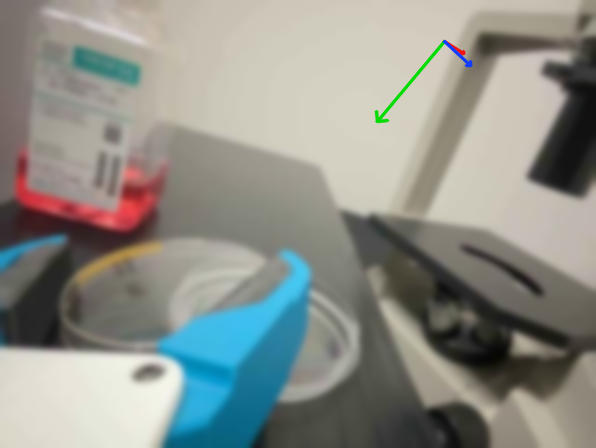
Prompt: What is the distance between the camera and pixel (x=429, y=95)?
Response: about 1025 millimeters

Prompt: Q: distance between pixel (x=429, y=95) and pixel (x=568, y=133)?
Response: about 767 millimeters

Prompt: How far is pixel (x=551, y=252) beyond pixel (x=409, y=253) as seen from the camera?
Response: about 815 millimeters

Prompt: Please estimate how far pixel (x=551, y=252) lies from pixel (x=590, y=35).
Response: about 1020 millimeters

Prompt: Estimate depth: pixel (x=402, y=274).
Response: about 428 millimeters

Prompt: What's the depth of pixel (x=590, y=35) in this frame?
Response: about 297 millimeters

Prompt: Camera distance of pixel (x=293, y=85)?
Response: about 1022 millimeters

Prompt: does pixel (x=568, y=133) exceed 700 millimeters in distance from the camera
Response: no

